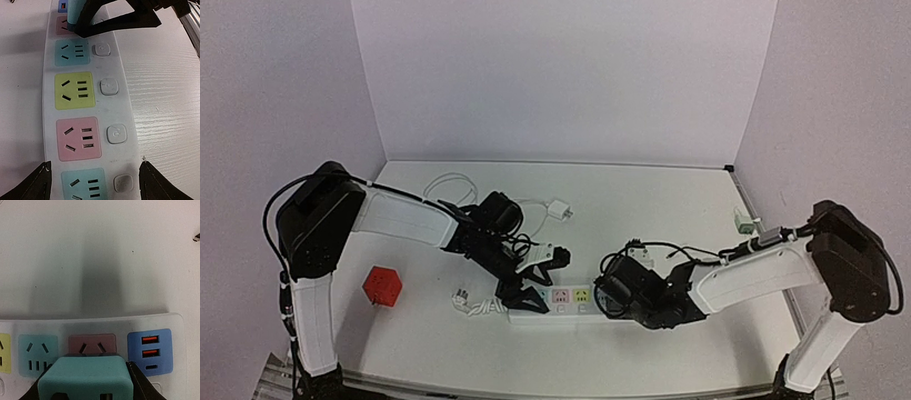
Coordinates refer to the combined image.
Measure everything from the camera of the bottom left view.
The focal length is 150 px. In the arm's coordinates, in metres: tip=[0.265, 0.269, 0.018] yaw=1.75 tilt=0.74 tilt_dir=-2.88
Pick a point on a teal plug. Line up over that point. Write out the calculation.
Teal plug: pixel (86, 377)
Where the gripper would land: (90, 371)
Offset right in the picture ≈ 0.001 m
Offset up in the picture ≈ 0.005 m, after correcting for the viewing angle (in raw pixels, the point is below the landing spot)
Picture right, in the arm's axes = (cos(yaw), sin(yaw)) = (cos(1.75), sin(1.75)) = (-0.178, 0.984)
Picture up, in the arm's axes = (-sin(yaw), cos(yaw)) = (-0.984, -0.178)
Move = offset right × picture right + offset up × picture up = 0.001 × (-0.178, 0.984) + 0.005 × (-0.984, -0.178) = (-0.005, 0.000) m
New position = tip + move = (0.265, 0.269) + (-0.005, 0.000) = (0.260, 0.269) m
Distance to move = √((-0.005)² + 0.000²) = 0.005 m
Lined up before moving (within 0.02 m)? 0.005 < 0.02, so yes
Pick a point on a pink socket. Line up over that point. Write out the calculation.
Pink socket: pixel (92, 343)
Where the gripper would land: (90, 371)
Offset right in the picture ≈ 0.001 m
Offset up in the picture ≈ 0.019 m
Picture right, in the arm's axes = (cos(yaw), sin(yaw)) = (cos(1.75), sin(1.75)) = (-0.178, 0.984)
Picture up, in the arm's axes = (-sin(yaw), cos(yaw)) = (-0.984, -0.178)
Move = offset right × picture right + offset up × picture up = 0.001 × (-0.178, 0.984) + 0.019 × (-0.984, -0.178) = (-0.019, -0.002) m
New position = tip + move = (0.265, 0.269) + (-0.019, -0.002) = (0.246, 0.267) m
Distance to move = √((-0.019)² + (-0.002)²) = 0.019 m
Lined up before moving (within 0.02 m)? 0.019 < 0.02, so yes
